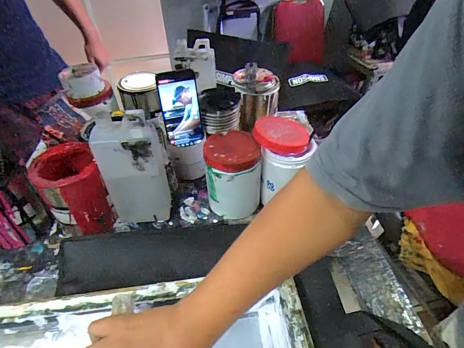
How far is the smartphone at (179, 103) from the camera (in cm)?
60.0
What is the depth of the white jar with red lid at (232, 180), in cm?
55.5
